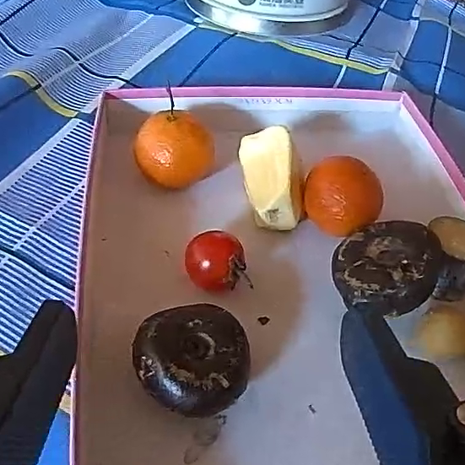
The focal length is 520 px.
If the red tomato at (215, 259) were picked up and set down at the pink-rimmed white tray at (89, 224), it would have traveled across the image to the left.
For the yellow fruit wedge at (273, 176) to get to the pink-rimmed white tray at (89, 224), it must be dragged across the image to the left.
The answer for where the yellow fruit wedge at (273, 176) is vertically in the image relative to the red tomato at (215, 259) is up.
